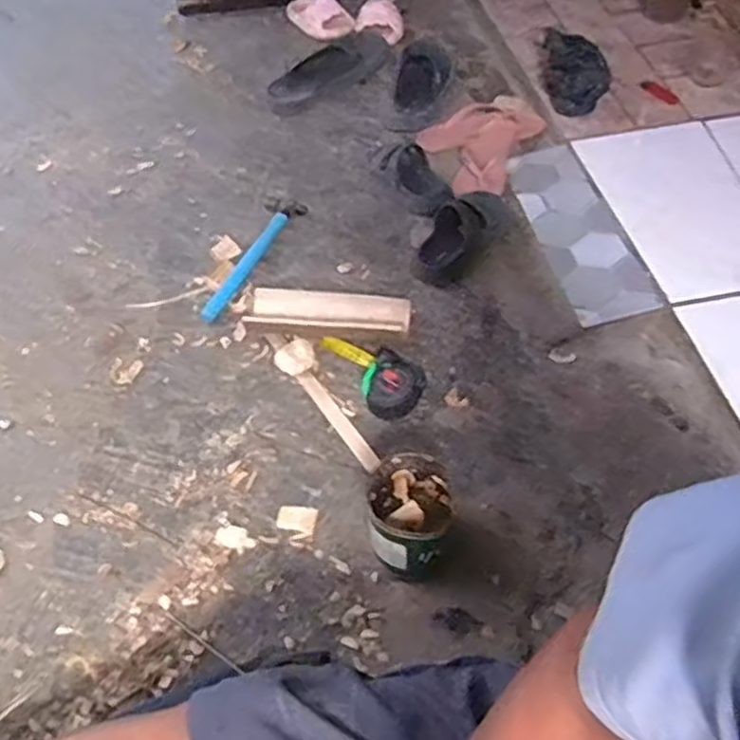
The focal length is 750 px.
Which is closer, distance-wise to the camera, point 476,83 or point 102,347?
point 102,347

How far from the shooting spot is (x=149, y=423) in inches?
39.81

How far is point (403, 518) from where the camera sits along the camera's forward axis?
0.818 metres

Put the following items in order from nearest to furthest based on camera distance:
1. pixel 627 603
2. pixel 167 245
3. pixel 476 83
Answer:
1. pixel 627 603
2. pixel 167 245
3. pixel 476 83

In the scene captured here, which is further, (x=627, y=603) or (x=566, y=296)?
(x=566, y=296)

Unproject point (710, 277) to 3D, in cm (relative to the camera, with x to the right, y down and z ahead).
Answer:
(46.7, -12.7, 102.4)

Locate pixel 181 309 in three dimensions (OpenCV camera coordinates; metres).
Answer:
(-0.285, -0.091, 1.130)

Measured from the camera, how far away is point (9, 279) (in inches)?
46.82

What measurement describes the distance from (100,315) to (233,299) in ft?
0.677

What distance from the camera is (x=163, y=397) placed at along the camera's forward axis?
103.9cm

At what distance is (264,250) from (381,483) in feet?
1.674

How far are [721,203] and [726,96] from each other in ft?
1.026

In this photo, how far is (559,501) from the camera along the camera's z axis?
2.948ft

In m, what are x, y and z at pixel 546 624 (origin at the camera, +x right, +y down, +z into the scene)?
(0.193, 0.278, 0.813)

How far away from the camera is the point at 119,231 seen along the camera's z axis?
1253 millimetres

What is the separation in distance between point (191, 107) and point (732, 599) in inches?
55.34

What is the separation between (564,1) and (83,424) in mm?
1261

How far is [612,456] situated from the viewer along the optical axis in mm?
927

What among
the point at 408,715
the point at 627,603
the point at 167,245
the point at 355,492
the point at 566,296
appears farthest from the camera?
the point at 167,245

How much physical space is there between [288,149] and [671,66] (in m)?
0.734

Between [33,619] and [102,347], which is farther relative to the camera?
[102,347]

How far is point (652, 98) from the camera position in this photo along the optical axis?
1311 millimetres

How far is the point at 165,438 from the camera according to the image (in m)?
0.996
